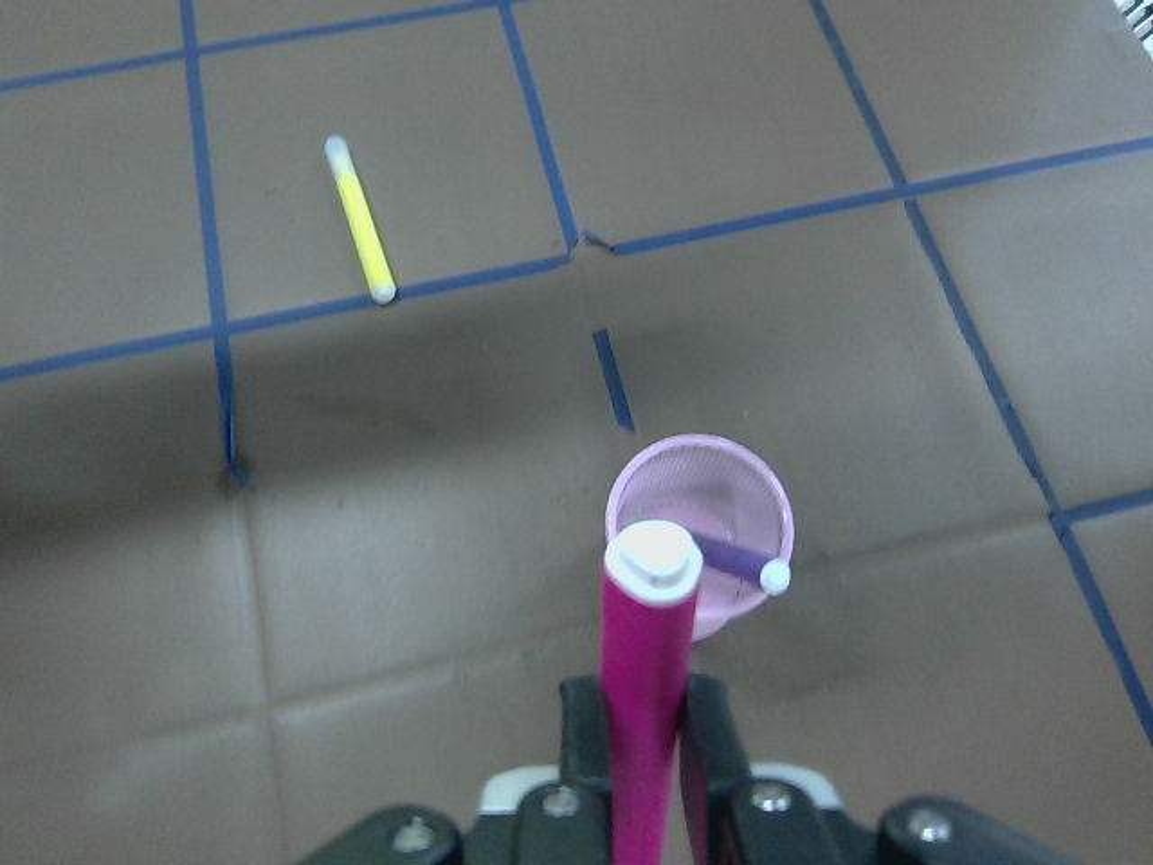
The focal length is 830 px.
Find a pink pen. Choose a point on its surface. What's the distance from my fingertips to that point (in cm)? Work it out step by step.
Where the fingertips would meet: at (643, 740), depth: about 16.0 cm
Pink pen: at (654, 557), depth: about 12.9 cm
Ahead = object depth - fingertip depth = 12.9 - 16.0 = -3.1 cm
Right of the fingertips: about 0.0 cm
Down from the fingertips: about -4.0 cm
Distance = sqrt(ahead^2 + right^2 + down^2) = sqrt((-3.1)^2 + 0.0^2 + (-4.0)^2) = 5.1 cm
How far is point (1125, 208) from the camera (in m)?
0.592
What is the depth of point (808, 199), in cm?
58.9
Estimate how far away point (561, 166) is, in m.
0.594
